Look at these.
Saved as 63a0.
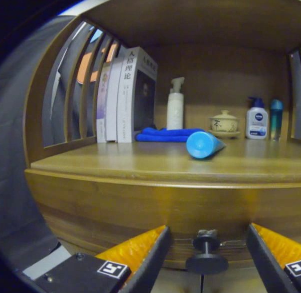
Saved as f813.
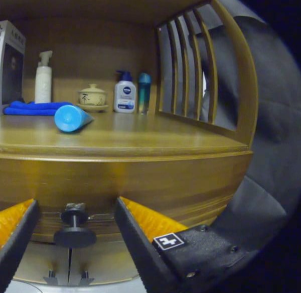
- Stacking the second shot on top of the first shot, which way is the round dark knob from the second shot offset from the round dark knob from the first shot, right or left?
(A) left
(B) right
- A
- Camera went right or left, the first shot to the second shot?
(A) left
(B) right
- B
